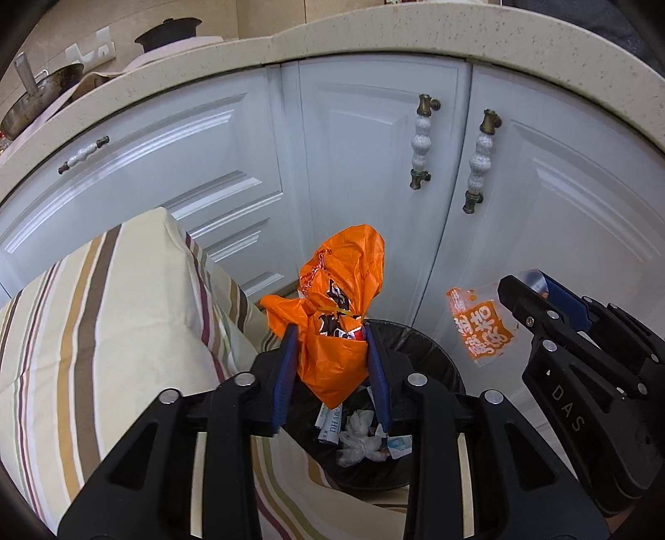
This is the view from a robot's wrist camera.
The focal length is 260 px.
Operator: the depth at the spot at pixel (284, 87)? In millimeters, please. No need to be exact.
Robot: approx. 437 millimetres
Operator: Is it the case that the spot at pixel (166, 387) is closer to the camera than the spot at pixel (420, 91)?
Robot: yes
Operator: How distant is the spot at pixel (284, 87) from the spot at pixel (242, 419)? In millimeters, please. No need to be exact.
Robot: approx. 575 millimetres
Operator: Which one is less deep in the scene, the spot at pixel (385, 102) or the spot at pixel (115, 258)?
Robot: the spot at pixel (115, 258)
